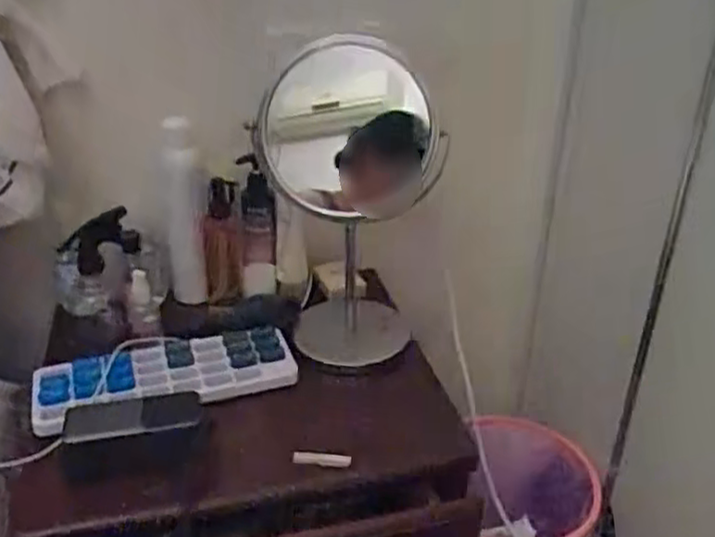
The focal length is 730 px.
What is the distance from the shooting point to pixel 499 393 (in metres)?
1.55

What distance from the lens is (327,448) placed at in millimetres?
752

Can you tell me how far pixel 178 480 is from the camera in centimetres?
70.8

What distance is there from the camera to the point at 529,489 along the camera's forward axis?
1183 mm

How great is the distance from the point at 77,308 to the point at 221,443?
0.994 ft

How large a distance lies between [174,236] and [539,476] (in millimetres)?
683

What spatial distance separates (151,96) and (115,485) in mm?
489

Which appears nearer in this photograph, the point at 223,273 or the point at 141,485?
the point at 141,485

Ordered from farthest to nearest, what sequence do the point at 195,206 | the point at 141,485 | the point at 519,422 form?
the point at 519,422
the point at 195,206
the point at 141,485

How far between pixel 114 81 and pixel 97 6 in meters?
0.10

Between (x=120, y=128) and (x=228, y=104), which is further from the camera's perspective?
(x=120, y=128)

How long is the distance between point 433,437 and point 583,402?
0.85 meters

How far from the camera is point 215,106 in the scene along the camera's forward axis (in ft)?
2.80

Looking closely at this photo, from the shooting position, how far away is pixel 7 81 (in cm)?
78.3

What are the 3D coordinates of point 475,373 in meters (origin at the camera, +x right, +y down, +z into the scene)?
(0.250, 0.223, 1.543)

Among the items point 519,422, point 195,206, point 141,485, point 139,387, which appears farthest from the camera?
point 519,422

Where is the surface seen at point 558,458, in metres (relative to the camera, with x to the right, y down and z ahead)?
(0.316, 0.300, 1.148)

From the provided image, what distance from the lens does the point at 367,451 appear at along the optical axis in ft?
2.48

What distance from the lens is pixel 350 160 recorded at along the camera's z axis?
1.77 meters

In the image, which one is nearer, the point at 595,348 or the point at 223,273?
the point at 223,273

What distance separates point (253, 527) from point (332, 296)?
0.34 metres

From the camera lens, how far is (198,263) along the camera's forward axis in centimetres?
101.2

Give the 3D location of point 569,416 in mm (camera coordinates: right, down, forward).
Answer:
(443, 310, 1527)
